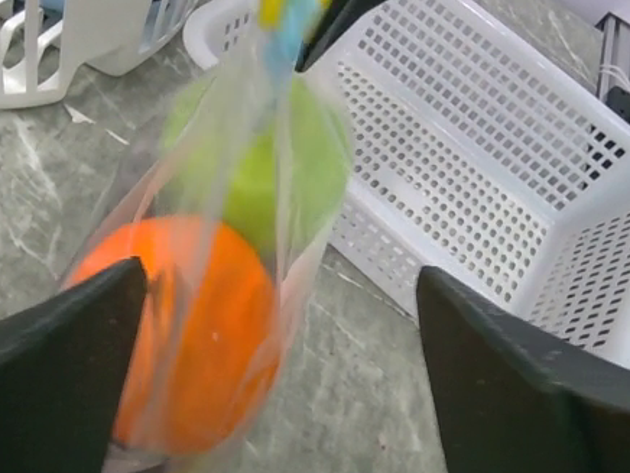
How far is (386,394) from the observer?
0.390 m

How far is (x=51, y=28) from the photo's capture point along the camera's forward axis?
35.1cm

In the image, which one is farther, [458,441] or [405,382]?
[405,382]

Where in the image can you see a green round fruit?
[268,169]

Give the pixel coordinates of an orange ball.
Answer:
(195, 321)

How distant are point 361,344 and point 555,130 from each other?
0.263 meters

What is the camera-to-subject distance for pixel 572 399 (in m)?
0.068

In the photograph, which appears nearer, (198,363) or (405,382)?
(198,363)

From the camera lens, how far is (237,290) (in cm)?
17.7

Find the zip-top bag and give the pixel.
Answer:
(253,96)

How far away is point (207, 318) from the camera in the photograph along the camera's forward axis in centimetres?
17.4

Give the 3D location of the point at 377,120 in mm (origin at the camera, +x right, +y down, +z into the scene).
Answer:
(58, -107, 520)

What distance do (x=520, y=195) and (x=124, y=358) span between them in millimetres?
465

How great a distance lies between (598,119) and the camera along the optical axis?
47.7 centimetres

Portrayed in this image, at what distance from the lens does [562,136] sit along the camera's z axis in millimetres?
496

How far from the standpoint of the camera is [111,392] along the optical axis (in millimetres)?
127

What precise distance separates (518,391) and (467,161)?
0.472 meters

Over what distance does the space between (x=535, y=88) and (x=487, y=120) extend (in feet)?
0.162

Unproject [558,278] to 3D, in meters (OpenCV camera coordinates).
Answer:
(0.198, 0.034, 0.466)

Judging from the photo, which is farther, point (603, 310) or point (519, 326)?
point (603, 310)
